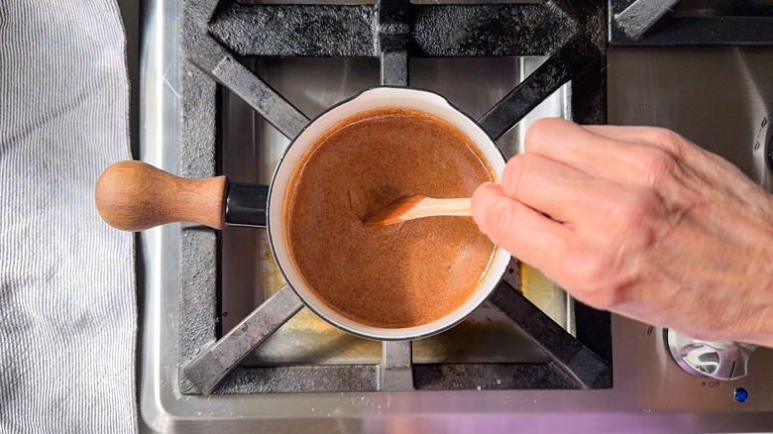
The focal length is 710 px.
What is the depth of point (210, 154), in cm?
44.5
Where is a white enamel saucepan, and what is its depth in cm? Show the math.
Pixel: (265, 203)
Opposite edges: (95, 197), (508, 254)
Apparent span = √((508 − 95)² + (254 − 197)²) = 417 px
Physical span ≈ 23.1 cm
Distance from the camera = focal length × physical span ÷ apparent span = 710 × 23.1 ÷ 417 = 39.3 cm
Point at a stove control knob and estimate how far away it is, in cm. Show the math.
Pixel: (709, 356)
Opposite edges: (666, 345), (746, 364)
Apparent span = √((746 − 666)² + (364 − 345)²) = 82 px
Physical span ≈ 5.0 cm
Distance from the camera = focal length × physical span ÷ apparent span = 710 × 5.0 ÷ 82 = 43.3 cm
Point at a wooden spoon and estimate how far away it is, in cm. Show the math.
Pixel: (417, 210)
Opposite edges: (363, 222), (469, 203)
Apparent span = √((469 − 363)² + (222 − 203)²) = 108 px
Physical span ≈ 6.0 cm
Distance from the camera = focal length × physical span ÷ apparent span = 710 × 6.0 ÷ 108 = 39.4 cm
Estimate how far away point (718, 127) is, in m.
0.472
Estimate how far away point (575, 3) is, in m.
0.450
